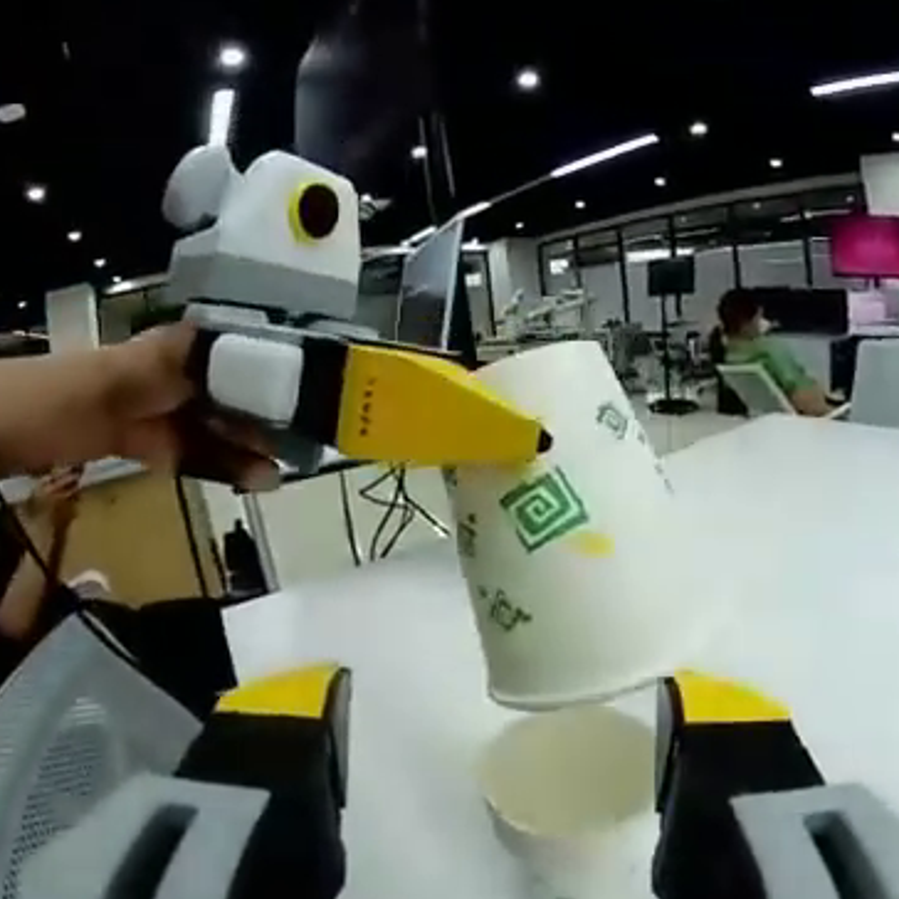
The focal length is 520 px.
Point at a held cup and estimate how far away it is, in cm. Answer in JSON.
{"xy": [571, 542], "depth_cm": 12.0}
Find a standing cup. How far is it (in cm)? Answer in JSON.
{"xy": [566, 796], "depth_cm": 16.1}
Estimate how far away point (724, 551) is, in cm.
54.0
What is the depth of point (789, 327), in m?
4.222
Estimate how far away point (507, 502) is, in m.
0.125
